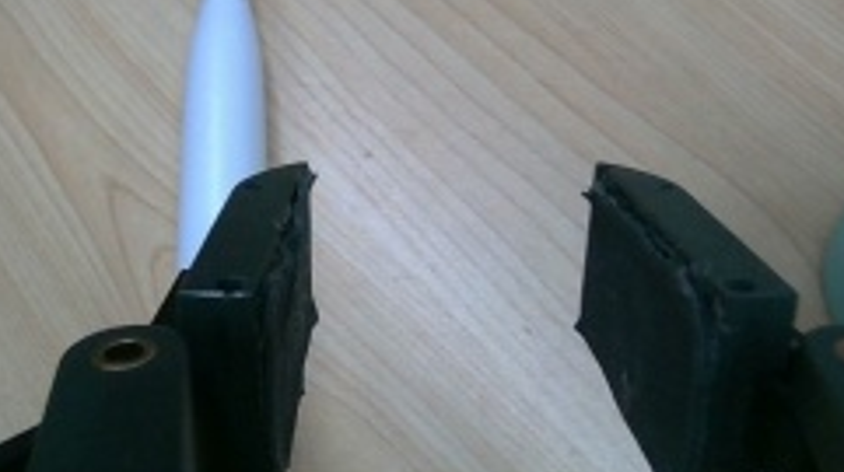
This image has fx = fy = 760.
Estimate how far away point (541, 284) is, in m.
0.208
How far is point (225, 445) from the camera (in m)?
0.075
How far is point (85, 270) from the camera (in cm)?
22.4
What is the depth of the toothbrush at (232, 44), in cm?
22.9
